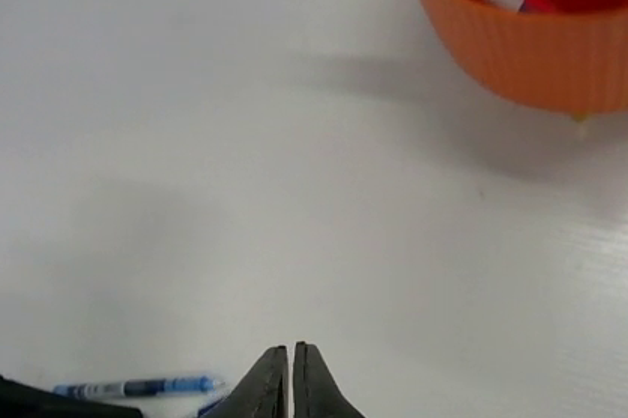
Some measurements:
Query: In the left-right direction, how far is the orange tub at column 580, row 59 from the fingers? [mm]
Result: Roughly 98 millimetres to the right for the orange tub at column 580, row 59.
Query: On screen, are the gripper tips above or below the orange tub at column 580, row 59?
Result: The gripper tips appear below the orange tub at column 580, row 59 in the photo.
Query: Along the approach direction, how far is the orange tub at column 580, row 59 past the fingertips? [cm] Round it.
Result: That'd be 11 centimetres.
